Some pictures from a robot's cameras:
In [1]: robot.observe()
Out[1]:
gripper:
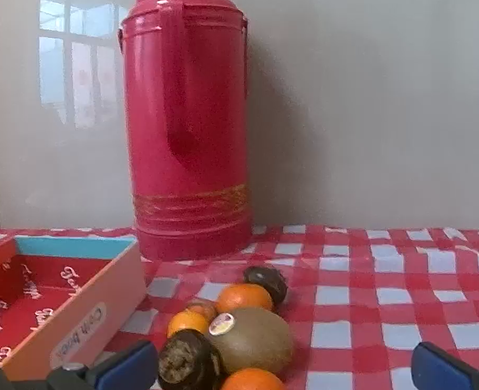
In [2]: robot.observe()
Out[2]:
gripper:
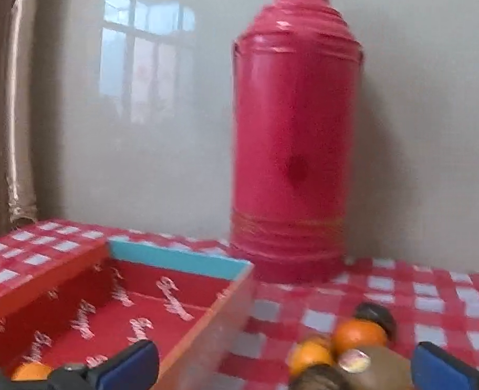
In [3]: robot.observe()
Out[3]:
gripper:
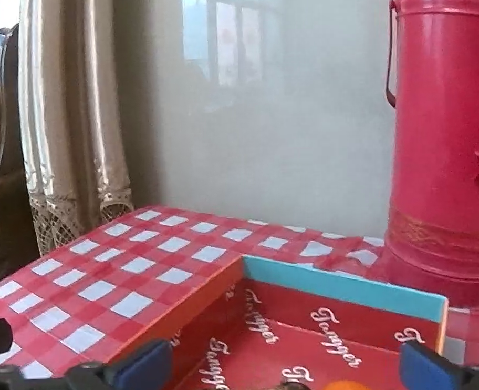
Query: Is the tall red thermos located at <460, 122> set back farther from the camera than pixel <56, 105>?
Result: no
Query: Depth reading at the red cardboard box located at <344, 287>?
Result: 278 mm
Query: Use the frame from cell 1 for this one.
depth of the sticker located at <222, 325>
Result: 238 mm
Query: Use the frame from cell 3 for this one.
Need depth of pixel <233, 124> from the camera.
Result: 586 mm
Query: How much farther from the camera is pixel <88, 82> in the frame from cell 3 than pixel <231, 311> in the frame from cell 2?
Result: 316 mm
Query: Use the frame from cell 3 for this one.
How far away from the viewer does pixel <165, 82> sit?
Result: 638 mm
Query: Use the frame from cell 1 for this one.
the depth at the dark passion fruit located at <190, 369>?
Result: 210 mm
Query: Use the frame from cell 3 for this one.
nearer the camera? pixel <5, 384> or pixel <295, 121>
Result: pixel <5, 384>
